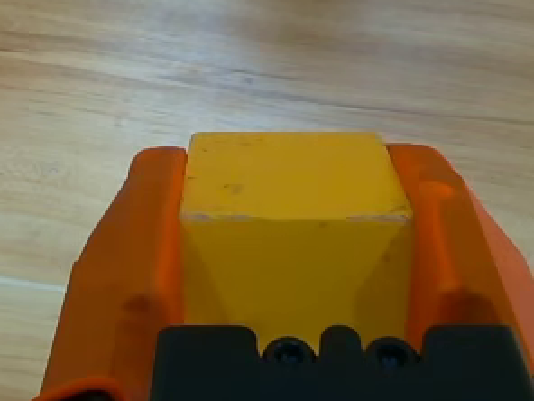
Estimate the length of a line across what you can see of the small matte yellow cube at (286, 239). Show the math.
Physical span ~ 3.8 cm
Edge pixels: (185, 241), (412, 238)
Span in pixels = sqrt((412 - 185)**2 + (241 - 238)**2) = 227 px
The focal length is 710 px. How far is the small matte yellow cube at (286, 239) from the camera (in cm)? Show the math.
Depth = focal length * physical span / span in pixels = 710 * 3.8 / 227 = 11.9 cm
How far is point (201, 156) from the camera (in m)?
0.135
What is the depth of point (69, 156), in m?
0.273
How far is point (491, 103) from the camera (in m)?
0.262
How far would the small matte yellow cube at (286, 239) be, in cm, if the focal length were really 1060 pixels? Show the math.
Depth = focal length * physical span / span in pixels = 1060 * 3.8 / 227 = 17.7 cm
